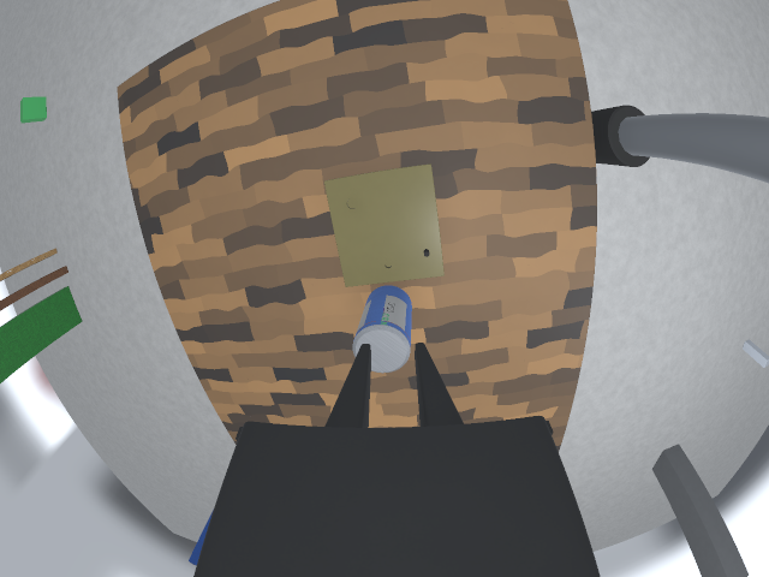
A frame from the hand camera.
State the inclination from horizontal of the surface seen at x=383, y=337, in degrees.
approx. 1°
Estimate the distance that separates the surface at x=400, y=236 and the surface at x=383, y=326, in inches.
approx. 5.2 in
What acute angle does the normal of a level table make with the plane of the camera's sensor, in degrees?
approx. 67°
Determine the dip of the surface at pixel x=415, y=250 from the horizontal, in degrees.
approx. 0°
